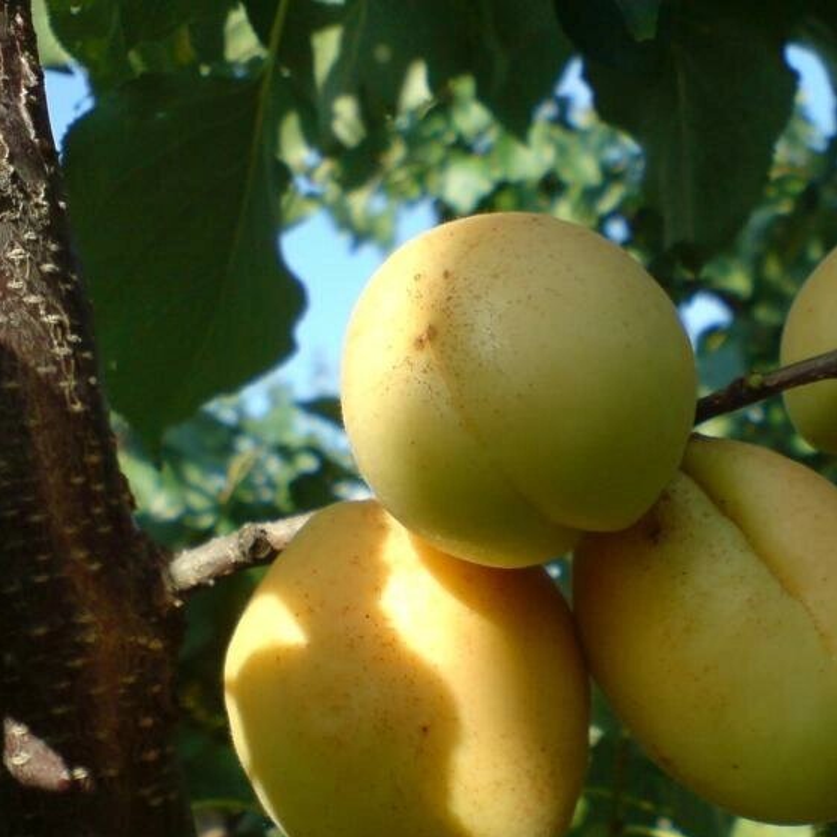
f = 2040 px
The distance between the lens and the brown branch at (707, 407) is 0.267 m.
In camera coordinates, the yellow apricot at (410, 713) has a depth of 0.250 m.
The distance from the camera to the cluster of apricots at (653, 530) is 0.260 m.
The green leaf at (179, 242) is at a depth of 0.348 m.
